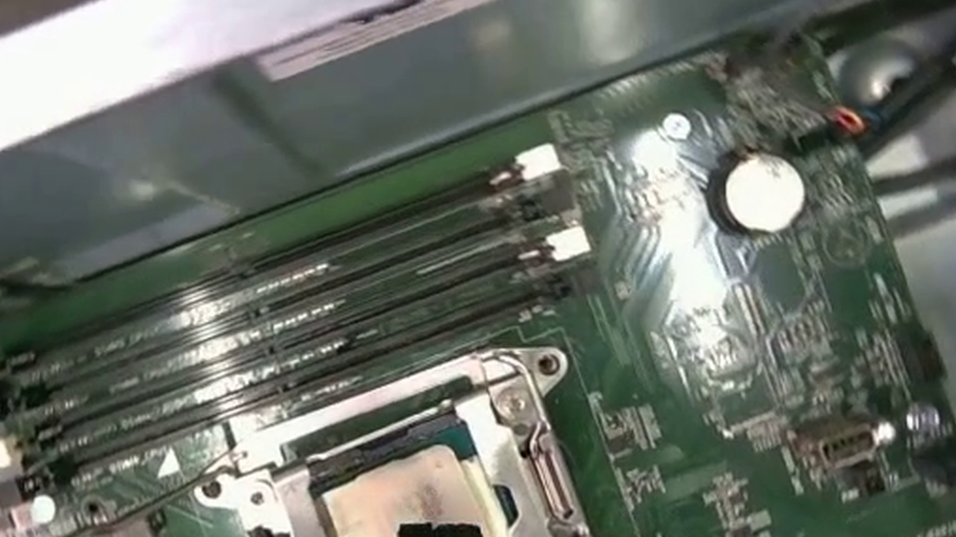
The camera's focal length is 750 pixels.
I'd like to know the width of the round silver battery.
Around 2.1 centimetres.
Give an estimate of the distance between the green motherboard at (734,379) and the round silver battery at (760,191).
Around 4.9 centimetres.
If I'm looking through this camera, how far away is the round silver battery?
Around 18.9 centimetres.
